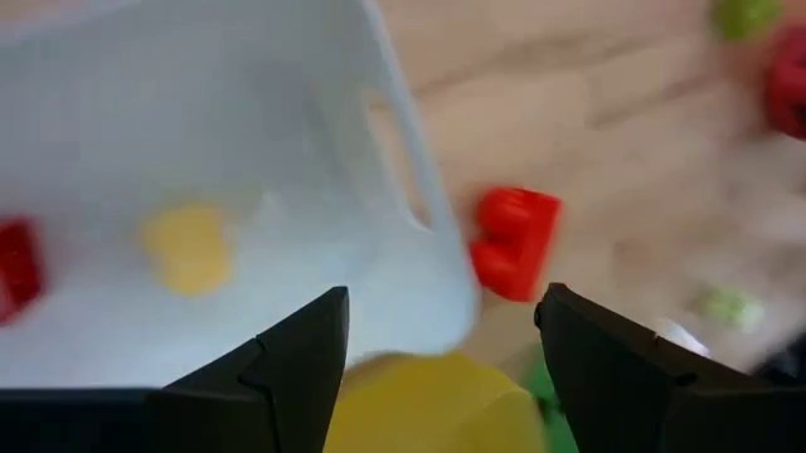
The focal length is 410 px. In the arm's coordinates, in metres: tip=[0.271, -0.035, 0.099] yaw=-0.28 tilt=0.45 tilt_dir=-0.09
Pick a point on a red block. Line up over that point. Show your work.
Red block: at (516, 212)
Spot straight below the gripper: (333, 216)
Offset right in the image ≈ 0.095 m
Offset up in the image ≈ -0.002 m
Image right, in the arm's axes = (cos(yaw), sin(yaw)) = (cos(-0.28), sin(-0.28)) = (0.961, -0.276)
Image up, in the arm's axes = (-sin(yaw), cos(yaw)) = (0.276, 0.961)
Move = offset right × image right + offset up × image up = 0.095 × (0.961, -0.276) + (-0.002) × (0.276, 0.961) = (0.091, -0.028) m
New position = tip + move = (0.271, -0.035) + (0.091, -0.028) = (0.362, -0.063) m
Distance to move = √(0.091² + (-0.028)²) = 0.095 m
Lined up before moving (within 0.02 m)? 0.095 ≥ 0.02, so no
